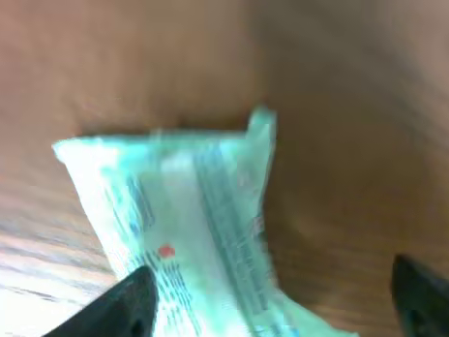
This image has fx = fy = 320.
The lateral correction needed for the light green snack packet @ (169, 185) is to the left.
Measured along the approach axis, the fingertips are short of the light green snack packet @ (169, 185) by 39 millimetres.
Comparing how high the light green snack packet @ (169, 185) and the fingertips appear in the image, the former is higher.
